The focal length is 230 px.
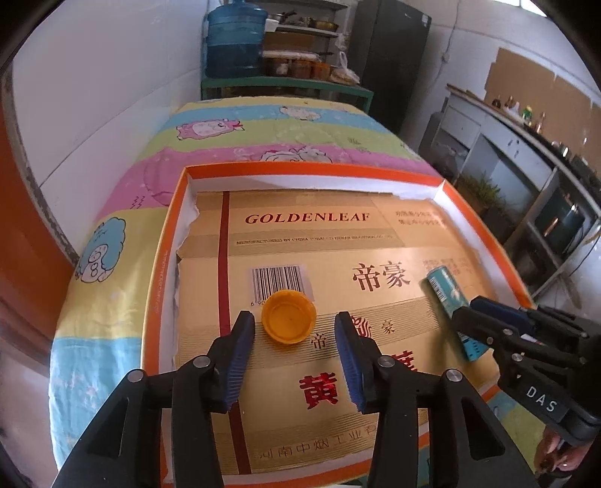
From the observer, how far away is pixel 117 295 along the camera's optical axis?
128mm

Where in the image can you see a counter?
(526, 150)

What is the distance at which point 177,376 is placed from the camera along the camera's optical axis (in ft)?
0.215

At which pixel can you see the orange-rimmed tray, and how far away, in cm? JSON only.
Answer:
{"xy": [161, 265], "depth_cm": 12.0}

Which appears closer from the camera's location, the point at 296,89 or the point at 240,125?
the point at 240,125

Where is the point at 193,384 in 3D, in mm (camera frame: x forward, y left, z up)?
(63, 34, -42)

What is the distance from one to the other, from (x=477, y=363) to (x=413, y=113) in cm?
252.6

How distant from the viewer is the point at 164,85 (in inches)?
13.08

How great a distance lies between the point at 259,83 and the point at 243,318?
3.449ft

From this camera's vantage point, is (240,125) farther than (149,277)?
Yes

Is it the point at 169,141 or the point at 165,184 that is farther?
the point at 169,141

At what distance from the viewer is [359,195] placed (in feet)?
0.768

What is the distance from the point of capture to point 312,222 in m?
0.194

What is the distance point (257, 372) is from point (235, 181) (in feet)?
0.535

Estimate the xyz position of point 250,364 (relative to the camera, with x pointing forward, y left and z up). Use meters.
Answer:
(0.116, 0.025, -0.058)

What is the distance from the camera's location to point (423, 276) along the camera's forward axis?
0.555 feet

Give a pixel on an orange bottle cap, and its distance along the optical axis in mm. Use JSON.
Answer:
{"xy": [288, 316], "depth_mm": 128}

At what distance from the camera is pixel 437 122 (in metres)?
1.237

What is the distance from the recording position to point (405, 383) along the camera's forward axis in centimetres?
6.3

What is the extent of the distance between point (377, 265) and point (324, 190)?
0.326 ft
